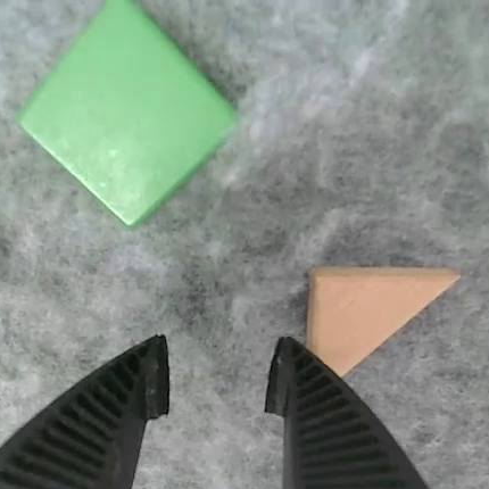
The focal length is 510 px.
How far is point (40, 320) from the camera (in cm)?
13.3
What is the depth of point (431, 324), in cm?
13.6
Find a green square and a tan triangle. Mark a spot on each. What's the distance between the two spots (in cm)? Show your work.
Green square: pixel (126, 114), depth ≈ 11.0 cm
Tan triangle: pixel (367, 308), depth ≈ 12.5 cm
Difference in the image plane ≈ 7.1 cm
Depth difference = 12.5 - 11.0 = 1.5 cm
Straight-line distance = sqrt(difference in the image plane^2 + depth difference^2) = sqrt(7.1^2 + 1.5^2) = 7.3 cm
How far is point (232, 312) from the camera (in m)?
0.133
